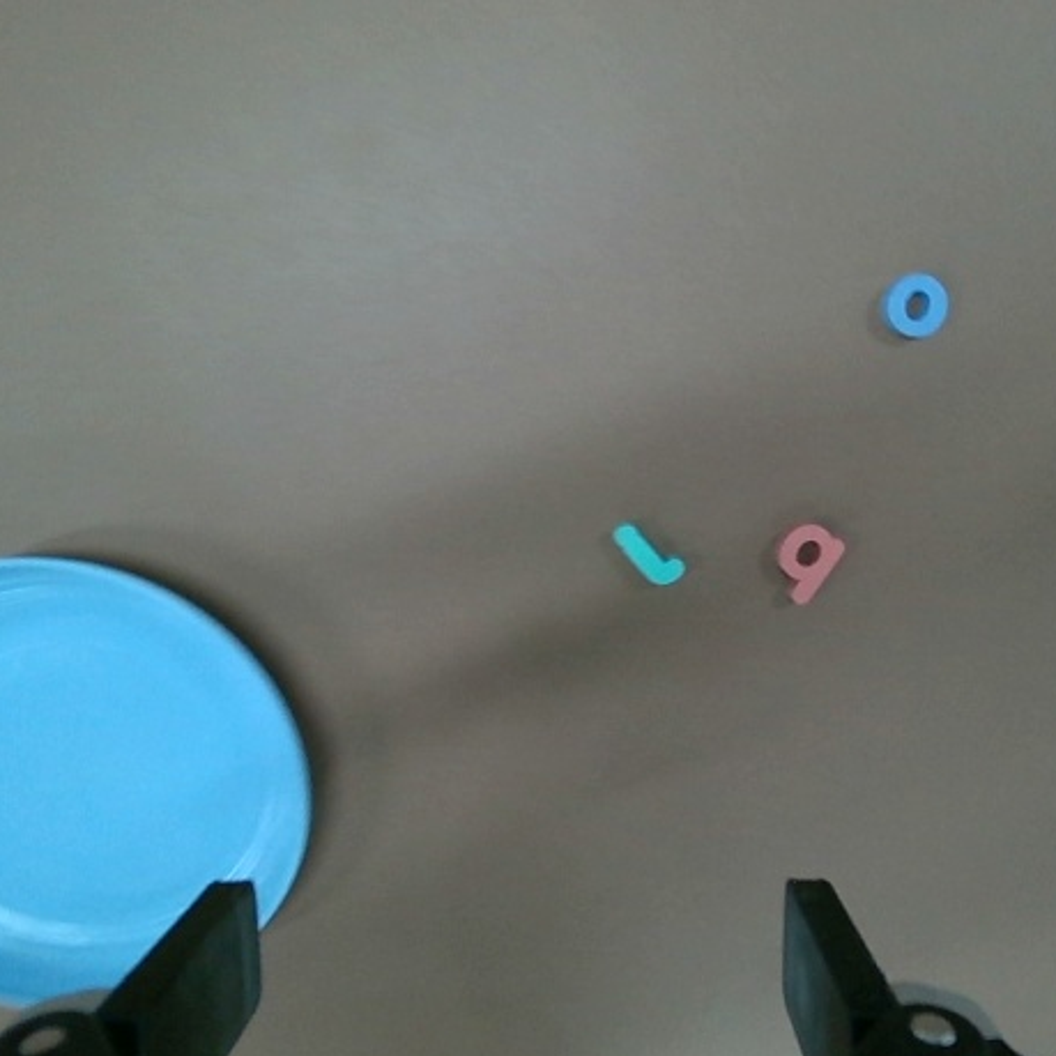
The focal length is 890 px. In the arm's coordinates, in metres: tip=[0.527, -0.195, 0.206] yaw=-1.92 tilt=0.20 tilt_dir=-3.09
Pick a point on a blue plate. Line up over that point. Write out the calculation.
Blue plate: at (70, 753)
Where the gripper would land: (512, 571)
Gap right in the image ≈ -0.185 m
Gap up in the image ≈ -0.067 m
Image right, in the arm's axes = (cos(yaw), sin(yaw)) = (cos(-1.92), sin(-1.92)) = (-0.342, -0.940)
Image up, in the arm's axes = (-sin(yaw), cos(yaw)) = (0.940, -0.342)
Move = gap right · image right + gap up · image up = -0.185 · (-0.342, -0.940) + (-0.067) · (0.940, -0.342) = (0.000, 0.197) m
New position = tip + move = (0.527, -0.195) + (0.000, 0.197) = (0.527, 0.002) m
Distance to move = √(0.000² + 0.197²) = 0.197 m
Lined up before the move (within 0.02 m)? 0.197 ≥ 0.02, so no
